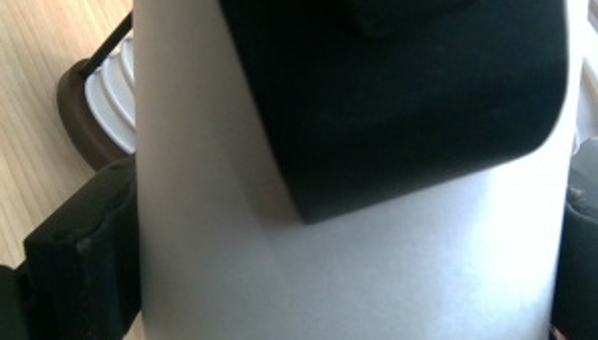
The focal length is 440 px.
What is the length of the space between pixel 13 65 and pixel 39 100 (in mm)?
23

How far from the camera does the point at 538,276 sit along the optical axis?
0.209 feet

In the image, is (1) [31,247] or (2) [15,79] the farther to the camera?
(2) [15,79]

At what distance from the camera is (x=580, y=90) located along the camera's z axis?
0.174 meters

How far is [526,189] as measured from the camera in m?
0.057

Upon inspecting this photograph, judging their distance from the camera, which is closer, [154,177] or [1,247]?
[154,177]

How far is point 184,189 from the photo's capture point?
57 millimetres

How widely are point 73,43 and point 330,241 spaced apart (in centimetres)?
30.6

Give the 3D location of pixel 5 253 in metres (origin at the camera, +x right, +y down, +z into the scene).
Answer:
(-0.117, 0.033, 0.173)

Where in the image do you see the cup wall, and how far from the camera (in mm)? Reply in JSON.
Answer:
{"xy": [342, 296], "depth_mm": 56}

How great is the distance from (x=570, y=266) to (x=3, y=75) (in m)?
0.258

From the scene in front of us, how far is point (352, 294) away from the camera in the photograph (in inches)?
2.19

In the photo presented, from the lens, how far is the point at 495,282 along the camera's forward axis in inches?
2.32

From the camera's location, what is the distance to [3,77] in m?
0.223

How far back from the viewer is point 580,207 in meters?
0.072

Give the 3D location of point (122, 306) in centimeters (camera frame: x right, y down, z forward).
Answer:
(-3.0, 2.3, 7.3)

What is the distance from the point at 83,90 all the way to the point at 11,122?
48mm

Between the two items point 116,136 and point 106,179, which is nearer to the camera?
point 106,179
